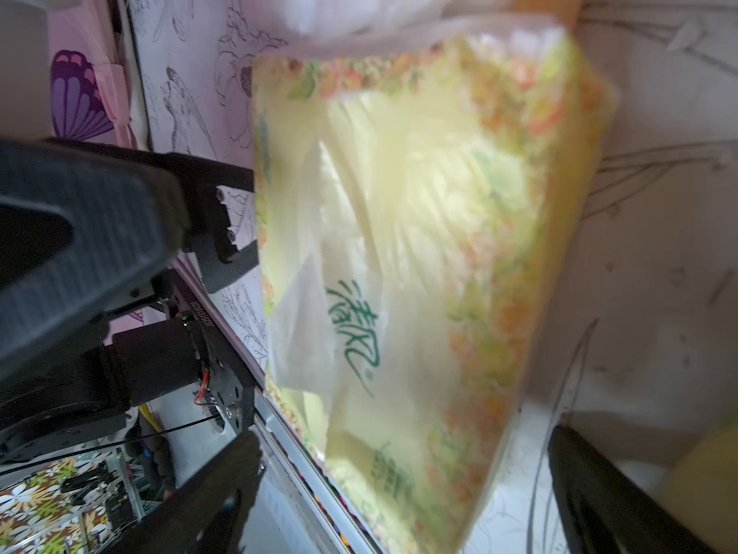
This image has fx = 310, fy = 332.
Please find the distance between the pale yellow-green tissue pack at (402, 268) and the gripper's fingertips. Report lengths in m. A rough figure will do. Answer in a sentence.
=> The pale yellow-green tissue pack at (402, 268) is located 0.06 metres from the end effector's fingertips.
